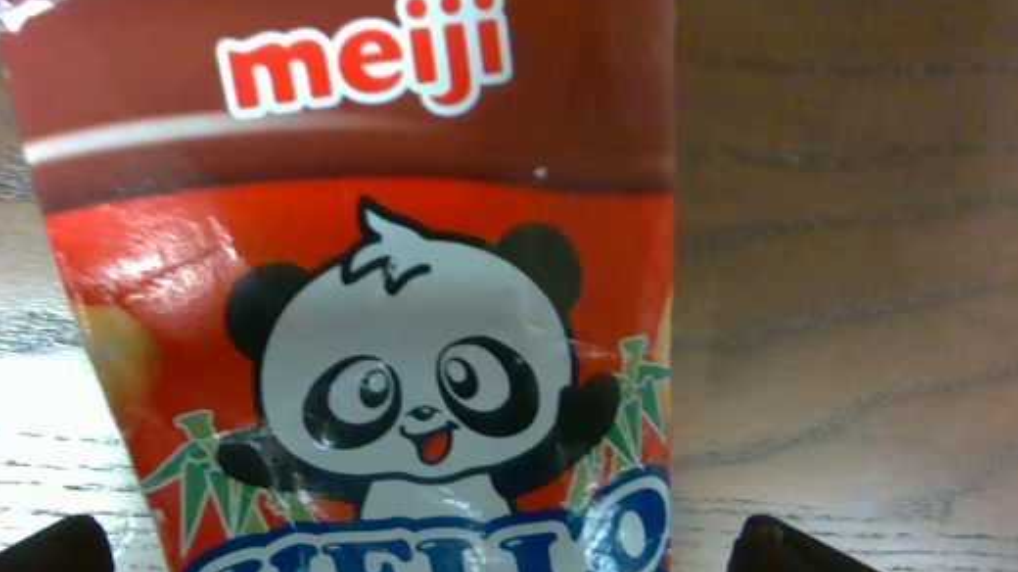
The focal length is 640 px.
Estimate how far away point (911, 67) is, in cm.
10.2
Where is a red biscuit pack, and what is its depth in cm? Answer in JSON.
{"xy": [351, 163], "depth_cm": 5.2}
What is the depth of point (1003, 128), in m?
0.108
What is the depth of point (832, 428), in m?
0.121
